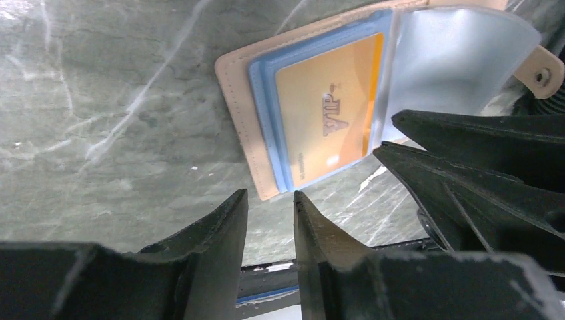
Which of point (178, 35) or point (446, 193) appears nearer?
point (178, 35)

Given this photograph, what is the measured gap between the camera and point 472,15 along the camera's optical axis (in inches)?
5.35

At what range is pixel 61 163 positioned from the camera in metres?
0.122

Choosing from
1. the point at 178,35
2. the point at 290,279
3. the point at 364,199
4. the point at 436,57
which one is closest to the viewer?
the point at 178,35

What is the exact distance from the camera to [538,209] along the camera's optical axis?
113mm

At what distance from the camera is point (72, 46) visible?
0.095 m

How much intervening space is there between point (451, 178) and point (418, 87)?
0.060m

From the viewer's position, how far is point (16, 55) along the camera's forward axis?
0.091 meters

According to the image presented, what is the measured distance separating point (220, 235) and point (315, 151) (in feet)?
0.303

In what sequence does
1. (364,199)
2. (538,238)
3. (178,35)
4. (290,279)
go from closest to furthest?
(178,35) → (538,238) → (364,199) → (290,279)

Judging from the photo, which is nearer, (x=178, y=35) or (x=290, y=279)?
(x=178, y=35)

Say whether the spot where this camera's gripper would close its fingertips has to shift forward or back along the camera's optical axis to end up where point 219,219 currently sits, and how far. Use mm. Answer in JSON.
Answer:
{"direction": "back", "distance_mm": 49}

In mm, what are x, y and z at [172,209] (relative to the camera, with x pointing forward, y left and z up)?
(171, 65, -29)

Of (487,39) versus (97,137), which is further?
(487,39)

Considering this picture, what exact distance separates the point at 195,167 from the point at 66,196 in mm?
61

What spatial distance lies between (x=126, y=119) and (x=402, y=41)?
0.133 meters

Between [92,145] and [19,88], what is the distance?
32mm

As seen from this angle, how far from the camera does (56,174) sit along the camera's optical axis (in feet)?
0.409

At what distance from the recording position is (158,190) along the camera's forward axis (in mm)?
155

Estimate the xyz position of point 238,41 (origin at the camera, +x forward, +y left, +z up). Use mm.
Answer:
(116, 17, 49)

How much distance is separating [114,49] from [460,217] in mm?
177

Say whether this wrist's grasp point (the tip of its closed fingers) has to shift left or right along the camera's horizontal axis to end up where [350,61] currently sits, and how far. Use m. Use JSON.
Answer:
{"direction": "right", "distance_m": 0.038}

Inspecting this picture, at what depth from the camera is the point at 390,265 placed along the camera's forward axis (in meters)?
0.033

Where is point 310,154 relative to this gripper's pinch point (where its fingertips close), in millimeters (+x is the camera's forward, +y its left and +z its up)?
(18, -23, 22)

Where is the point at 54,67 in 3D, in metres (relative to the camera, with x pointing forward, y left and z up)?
(0.097, 0.077, 0.032)

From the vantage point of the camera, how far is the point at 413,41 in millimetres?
142

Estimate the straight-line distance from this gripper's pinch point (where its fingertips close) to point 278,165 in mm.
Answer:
24
